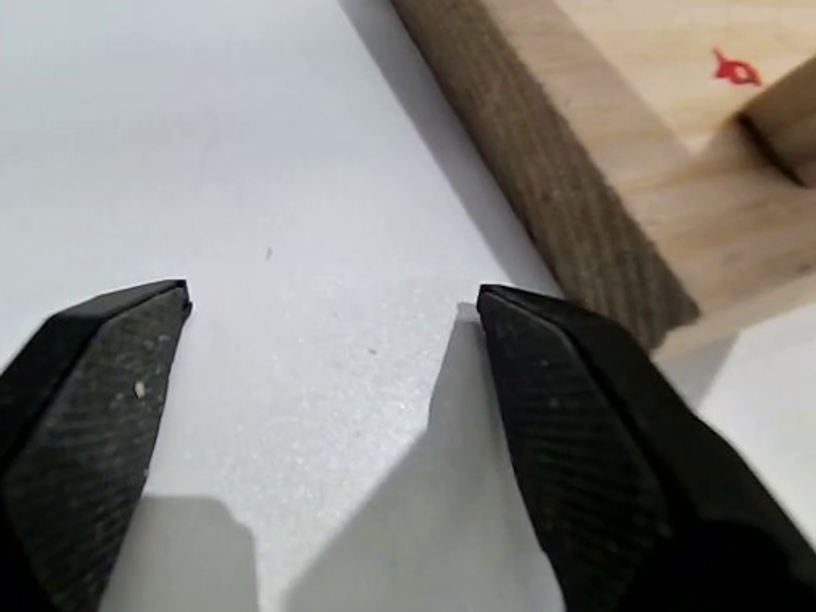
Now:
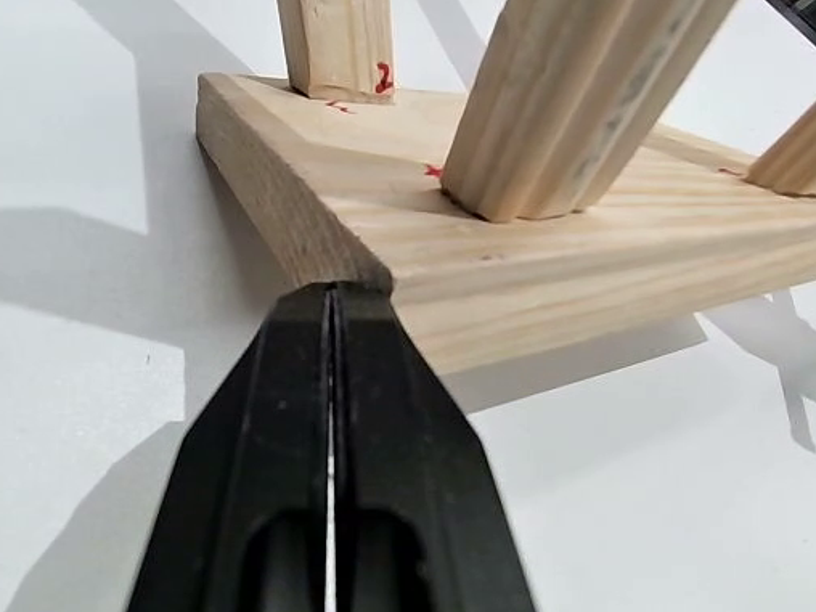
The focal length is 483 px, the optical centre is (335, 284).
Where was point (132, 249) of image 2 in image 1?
[298, 118]
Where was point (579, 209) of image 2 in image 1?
out of view
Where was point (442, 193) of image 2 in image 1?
moved
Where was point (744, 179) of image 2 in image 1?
out of view
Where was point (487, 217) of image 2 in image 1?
moved
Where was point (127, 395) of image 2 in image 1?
[276, 300]
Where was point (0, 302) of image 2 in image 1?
[142, 173]
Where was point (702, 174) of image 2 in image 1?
out of view
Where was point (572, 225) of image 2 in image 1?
out of view
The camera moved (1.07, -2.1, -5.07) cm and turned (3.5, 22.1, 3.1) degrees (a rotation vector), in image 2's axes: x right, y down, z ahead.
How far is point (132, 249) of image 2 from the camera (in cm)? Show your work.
Match in image 1: (298, 118)
Lens distortion: small
Corrected for the turn = (298, 118) rotated by (-3.5, -22.1, -3.1) degrees = (88, 141)
Shift in y = 141 - 249 = -108 px
Pixels from centre = 141 - 284 = -143 px
Depth = (focal length * move down - pixels from centre * move ahead) / shift = (483 * (-2.1) - (-143) * (-5.07)) / (-108) = (-1014.3 - 725.01) / (-108) = -1739.31 / (-108) = 16.1 cm
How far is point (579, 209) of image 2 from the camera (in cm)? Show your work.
Match in image 1: out of view, so can't triangulate
Estimated depth: about 13.1 cm
